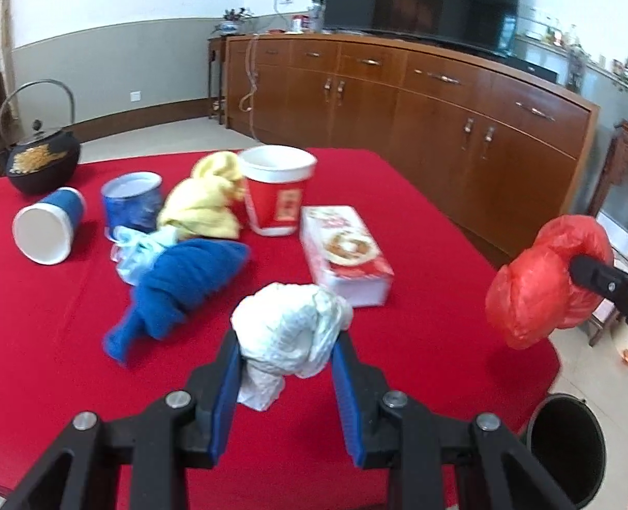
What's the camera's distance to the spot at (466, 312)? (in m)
From where the picture was taken, the spot at (466, 312) is about 0.264 m away.
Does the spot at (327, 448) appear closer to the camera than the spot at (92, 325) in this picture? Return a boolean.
True
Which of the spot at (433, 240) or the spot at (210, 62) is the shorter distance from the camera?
Between the spot at (433, 240) and the spot at (210, 62), the one closer to the camera is the spot at (433, 240).
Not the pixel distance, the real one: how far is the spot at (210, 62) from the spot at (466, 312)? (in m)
The spot at (466, 312) lies at a distance from the spot at (210, 62) of about 2.836 m.
